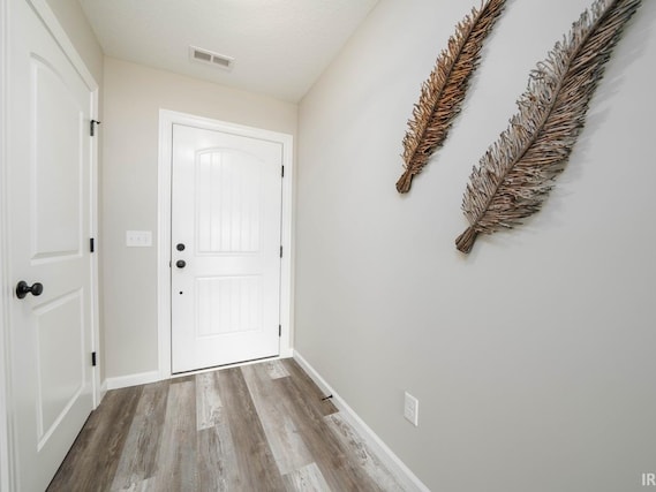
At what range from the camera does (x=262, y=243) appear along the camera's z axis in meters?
2.30

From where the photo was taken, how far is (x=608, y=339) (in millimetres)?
656

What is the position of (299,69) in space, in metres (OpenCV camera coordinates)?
(-0.22, -1.34, 1.93)

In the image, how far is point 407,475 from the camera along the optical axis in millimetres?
1176

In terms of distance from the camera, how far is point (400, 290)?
1.26 metres

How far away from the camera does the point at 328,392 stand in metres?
1.84

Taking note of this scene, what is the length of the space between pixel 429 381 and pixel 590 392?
535 millimetres

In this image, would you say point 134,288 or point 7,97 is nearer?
point 7,97

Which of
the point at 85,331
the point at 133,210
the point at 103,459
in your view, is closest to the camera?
the point at 103,459

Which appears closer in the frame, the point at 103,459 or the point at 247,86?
the point at 103,459

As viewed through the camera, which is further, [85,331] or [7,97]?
[85,331]

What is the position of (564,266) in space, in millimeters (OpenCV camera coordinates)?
(654, 57, 729)

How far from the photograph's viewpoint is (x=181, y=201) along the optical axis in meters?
1.98

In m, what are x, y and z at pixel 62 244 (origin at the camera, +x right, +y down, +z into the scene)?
(-1.34, -0.01, 1.24)

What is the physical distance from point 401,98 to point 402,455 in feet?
5.66

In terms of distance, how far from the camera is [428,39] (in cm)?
113

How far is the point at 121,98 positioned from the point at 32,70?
36.4 inches

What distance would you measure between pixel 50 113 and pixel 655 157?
2107 mm

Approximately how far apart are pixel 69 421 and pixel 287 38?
252 centimetres

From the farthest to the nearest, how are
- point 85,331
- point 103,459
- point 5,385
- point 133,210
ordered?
point 133,210
point 85,331
point 103,459
point 5,385

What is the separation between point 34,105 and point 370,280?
1.71 m

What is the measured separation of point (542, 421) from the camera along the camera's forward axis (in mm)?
772

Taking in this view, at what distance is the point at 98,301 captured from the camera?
65.8 inches
